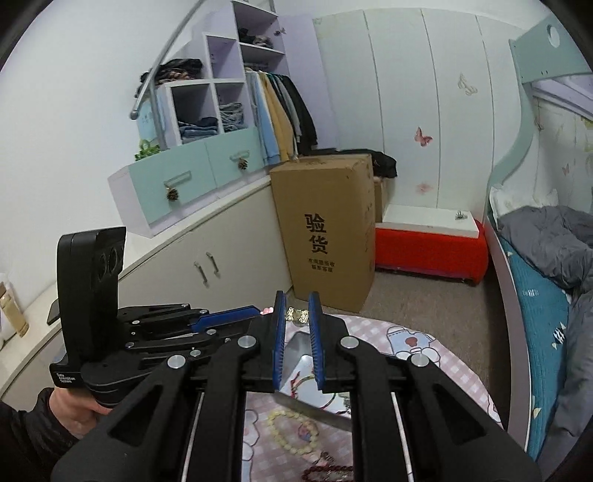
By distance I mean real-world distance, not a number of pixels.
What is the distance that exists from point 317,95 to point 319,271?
115.3 centimetres

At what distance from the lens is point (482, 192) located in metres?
1.143

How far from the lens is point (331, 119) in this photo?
138.4 cm

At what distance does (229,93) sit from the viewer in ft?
3.390

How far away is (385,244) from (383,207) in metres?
0.232

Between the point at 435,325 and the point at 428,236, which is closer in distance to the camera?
the point at 435,325

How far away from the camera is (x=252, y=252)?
109.3 cm

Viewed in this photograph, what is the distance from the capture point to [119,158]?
2.814 feet

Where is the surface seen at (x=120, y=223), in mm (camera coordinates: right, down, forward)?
(-901, -93, 922)

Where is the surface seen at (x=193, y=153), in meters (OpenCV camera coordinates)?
(-0.425, -0.367, 0.837)

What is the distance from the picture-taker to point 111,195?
86.0 centimetres

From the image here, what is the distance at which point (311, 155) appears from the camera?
1465 millimetres

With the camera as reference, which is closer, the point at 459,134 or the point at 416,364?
the point at 416,364

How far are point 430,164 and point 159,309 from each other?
1.604m

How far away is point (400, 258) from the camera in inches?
52.61

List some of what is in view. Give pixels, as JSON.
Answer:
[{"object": "dark red bead string", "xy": [326, 472]}, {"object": "shiny tray", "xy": [311, 385]}]

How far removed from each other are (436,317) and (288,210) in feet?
3.362

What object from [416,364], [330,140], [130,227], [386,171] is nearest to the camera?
[416,364]
